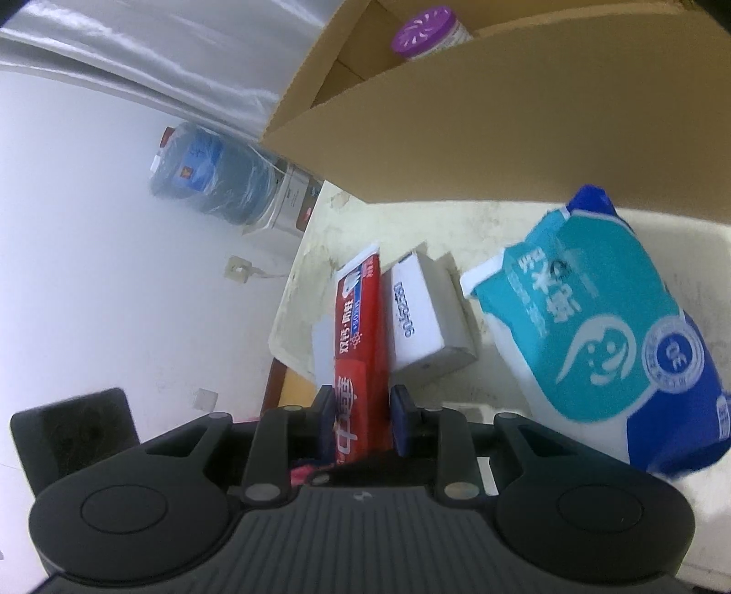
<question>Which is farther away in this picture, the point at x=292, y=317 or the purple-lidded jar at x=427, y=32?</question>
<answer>The point at x=292, y=317 is more distant.</answer>
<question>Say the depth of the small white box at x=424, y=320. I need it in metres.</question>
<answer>It's roughly 0.154 metres from the lens.</answer>
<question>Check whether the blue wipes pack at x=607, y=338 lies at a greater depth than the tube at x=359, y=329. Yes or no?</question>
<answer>no</answer>
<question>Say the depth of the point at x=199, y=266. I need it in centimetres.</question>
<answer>103.3 centimetres or so.</answer>
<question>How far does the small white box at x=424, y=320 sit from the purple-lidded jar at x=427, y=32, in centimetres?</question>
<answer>22.3 centimetres or so.</answer>
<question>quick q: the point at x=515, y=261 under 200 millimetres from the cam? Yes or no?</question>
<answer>yes</answer>
